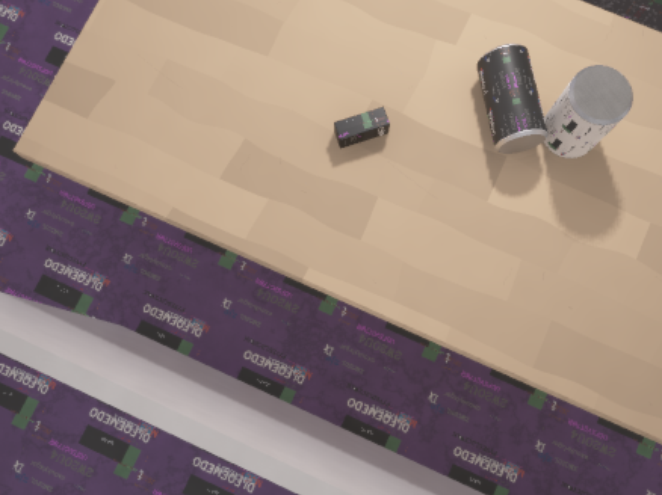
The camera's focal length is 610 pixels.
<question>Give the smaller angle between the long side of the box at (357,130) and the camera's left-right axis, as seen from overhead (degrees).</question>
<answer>~18°.</answer>
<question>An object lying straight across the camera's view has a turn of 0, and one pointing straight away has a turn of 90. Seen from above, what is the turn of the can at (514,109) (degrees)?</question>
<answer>~81°.</answer>
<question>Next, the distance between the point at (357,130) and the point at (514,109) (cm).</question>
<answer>~19.4 cm.</answer>
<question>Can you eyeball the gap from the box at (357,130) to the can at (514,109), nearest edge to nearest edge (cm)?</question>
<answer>~12.5 cm.</answer>
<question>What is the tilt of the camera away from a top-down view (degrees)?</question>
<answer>~13°.</answer>
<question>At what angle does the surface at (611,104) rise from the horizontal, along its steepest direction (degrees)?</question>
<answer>~0°.</answer>
